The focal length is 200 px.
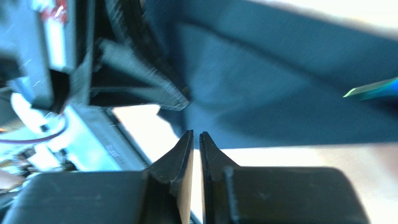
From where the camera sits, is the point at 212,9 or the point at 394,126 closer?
the point at 394,126

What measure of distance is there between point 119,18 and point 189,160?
7.8 centimetres

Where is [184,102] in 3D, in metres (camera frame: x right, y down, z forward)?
(-0.010, -0.007, 0.175)

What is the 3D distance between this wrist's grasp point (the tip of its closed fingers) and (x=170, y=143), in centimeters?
10.6

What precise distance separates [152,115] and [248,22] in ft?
0.524

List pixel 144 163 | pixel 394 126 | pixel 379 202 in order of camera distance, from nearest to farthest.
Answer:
pixel 394 126
pixel 379 202
pixel 144 163

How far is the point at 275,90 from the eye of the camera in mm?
129

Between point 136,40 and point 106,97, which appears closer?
point 136,40

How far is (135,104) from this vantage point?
6.43 inches

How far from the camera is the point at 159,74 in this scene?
0.455ft

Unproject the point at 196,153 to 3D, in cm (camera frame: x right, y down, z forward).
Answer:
(0.0, 4.7, 22.4)

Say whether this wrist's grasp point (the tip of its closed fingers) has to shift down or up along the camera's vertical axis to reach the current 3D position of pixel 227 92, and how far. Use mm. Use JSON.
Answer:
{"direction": "up", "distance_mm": 32}

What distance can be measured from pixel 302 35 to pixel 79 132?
1.667 feet

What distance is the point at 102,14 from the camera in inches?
3.87

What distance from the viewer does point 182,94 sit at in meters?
0.166

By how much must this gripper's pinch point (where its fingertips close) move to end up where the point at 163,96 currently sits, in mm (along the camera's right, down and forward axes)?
(-26, -29, 15)

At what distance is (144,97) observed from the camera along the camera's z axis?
16.4cm

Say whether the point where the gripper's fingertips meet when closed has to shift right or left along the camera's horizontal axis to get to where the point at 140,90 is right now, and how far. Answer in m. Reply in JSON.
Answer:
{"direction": "left", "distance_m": 0.042}

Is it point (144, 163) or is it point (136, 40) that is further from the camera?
point (144, 163)

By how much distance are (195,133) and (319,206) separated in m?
0.177

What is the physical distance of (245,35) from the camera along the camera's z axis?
124mm

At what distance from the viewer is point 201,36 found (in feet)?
0.467

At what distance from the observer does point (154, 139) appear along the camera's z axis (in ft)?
0.882

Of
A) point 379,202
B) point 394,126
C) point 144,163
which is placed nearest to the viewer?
point 394,126

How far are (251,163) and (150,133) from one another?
0.143 meters

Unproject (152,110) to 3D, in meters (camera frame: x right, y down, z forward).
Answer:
(-0.051, -0.001, 0.235)

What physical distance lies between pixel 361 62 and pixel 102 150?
45.0 cm
